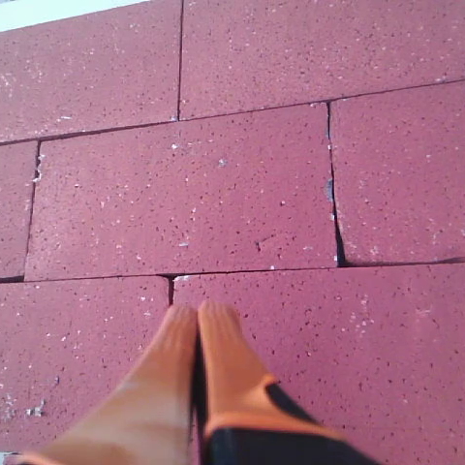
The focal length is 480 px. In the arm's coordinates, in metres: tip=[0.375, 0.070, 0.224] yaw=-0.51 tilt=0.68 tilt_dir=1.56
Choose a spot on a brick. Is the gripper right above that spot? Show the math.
Brick: at (423, 155)
Spot straight below the gripper: (306, 332)
Offset right in the image ≈ 0.075 m
Offset up in the image ≈ 0.111 m
Image right, in the arm's axes = (cos(yaw), sin(yaw)) = (cos(-0.51), sin(-0.51)) = (0.873, -0.488)
Image up, in the arm's axes = (-sin(yaw), cos(yaw)) = (0.488, 0.873)
Move = offset right * image right + offset up * image up = 0.075 * (0.873, -0.488) + 0.111 * (0.488, 0.873) = (0.120, 0.060) m
Target = tip + move = (0.375, 0.070) + (0.120, 0.060) = (0.495, 0.130) m
Distance to move = sqrt(0.120^2 + 0.060^2) = 0.134 m
Lined up (within 0.02 m)? 0.134 >= 0.02, so no
